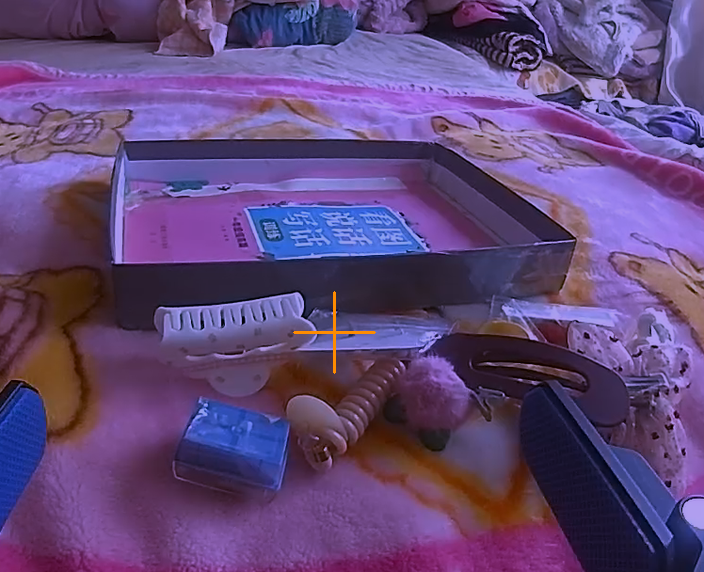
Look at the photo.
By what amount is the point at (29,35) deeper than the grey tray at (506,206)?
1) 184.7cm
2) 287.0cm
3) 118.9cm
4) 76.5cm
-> 4
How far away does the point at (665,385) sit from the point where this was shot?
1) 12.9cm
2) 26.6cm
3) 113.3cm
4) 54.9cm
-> 2
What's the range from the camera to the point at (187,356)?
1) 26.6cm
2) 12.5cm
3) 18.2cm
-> 1
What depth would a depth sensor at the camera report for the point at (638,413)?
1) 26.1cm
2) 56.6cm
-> 1
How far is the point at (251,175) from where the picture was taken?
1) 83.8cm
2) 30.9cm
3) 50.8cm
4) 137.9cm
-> 3
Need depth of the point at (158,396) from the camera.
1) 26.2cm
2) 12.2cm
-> 1
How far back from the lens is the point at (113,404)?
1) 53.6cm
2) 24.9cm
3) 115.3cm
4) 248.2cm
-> 2
